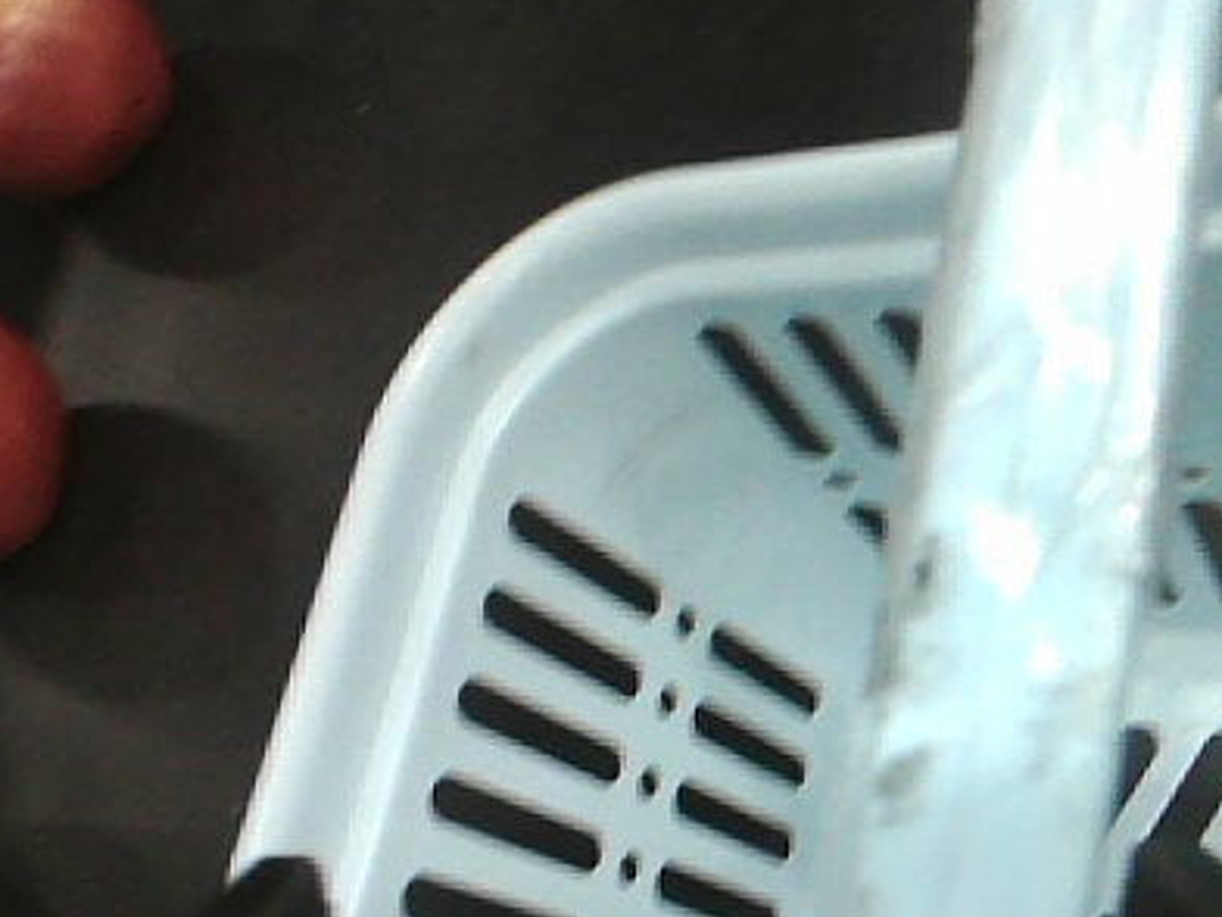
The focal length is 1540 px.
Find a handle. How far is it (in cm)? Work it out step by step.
Pixel: (1011, 513)
Edges: (883, 614), (1125, 658)
Apparent span = sqrt((1125 - 883)**2 + (658 - 614)**2) = 246 px
Physical span ~ 1.5 cm
Depth = focal length * physical span / apparent span = 1540 * 1.5 / 246 = 9.4 cm
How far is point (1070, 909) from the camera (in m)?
0.09
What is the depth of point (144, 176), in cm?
56.5
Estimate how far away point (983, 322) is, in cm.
10.0
